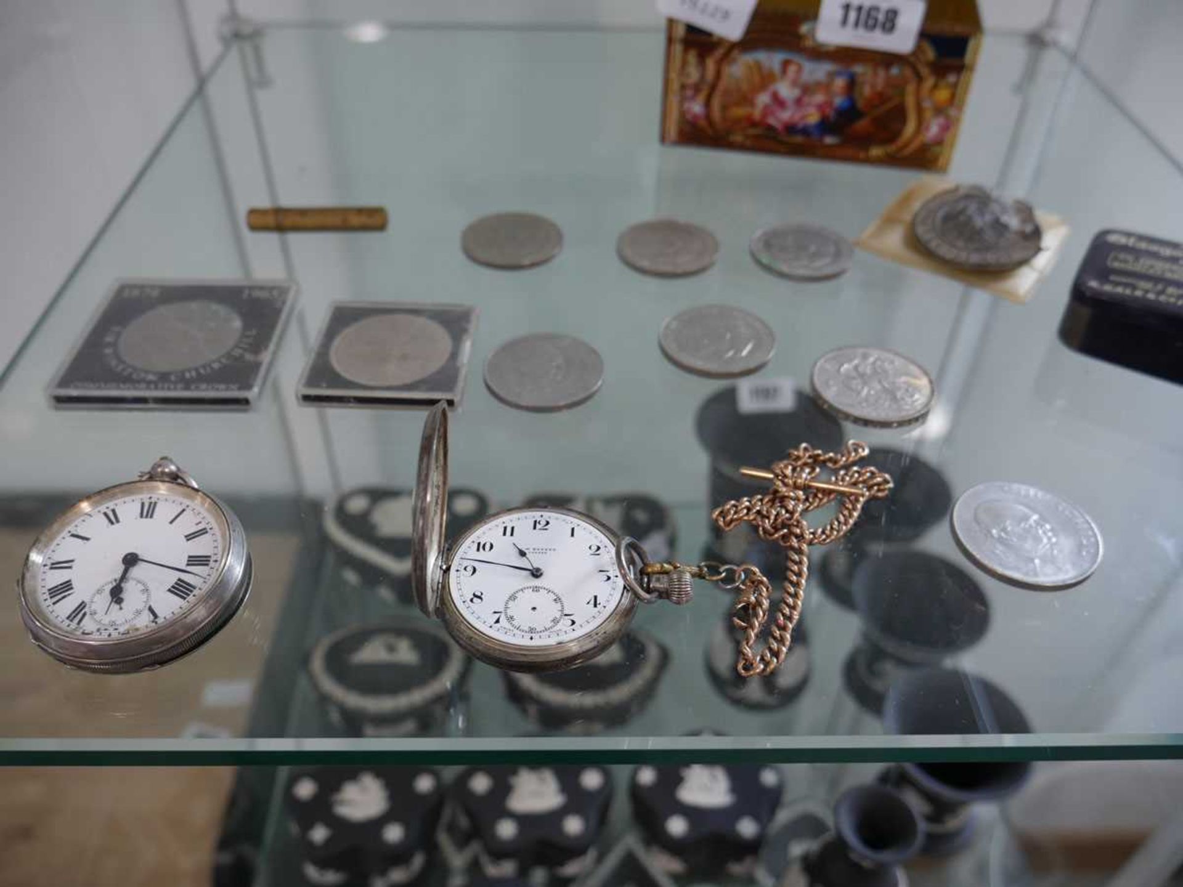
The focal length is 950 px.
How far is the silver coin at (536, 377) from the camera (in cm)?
30.9
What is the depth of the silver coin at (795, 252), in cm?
35.9
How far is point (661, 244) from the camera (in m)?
0.360
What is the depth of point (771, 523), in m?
0.263
